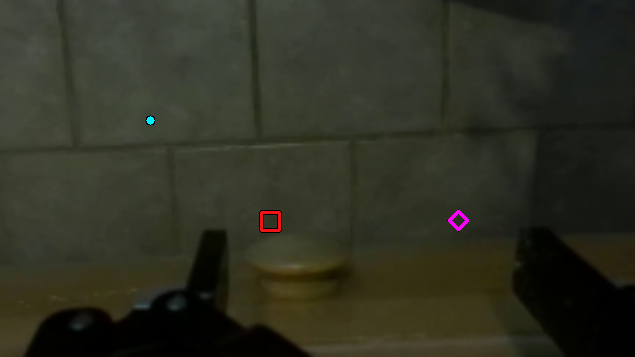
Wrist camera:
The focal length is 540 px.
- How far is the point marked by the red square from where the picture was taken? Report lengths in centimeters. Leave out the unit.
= 91.5
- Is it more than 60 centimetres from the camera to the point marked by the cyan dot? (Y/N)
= Y.
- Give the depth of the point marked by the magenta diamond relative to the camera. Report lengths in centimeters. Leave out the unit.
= 93.2
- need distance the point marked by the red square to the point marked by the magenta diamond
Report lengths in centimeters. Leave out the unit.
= 31.9
